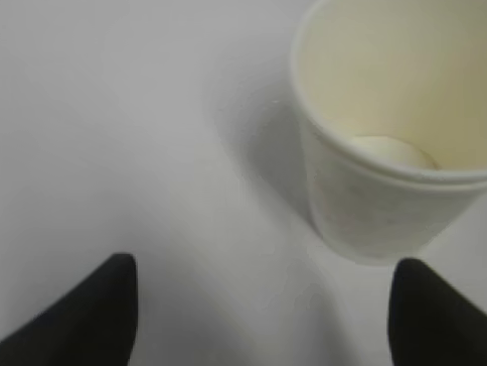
planar fingertip move to the cup: 5.1 cm to the right and 1.4 cm up
forward distance from the gripper tips along the gripper's pointing direction to the cup: 9.0 cm
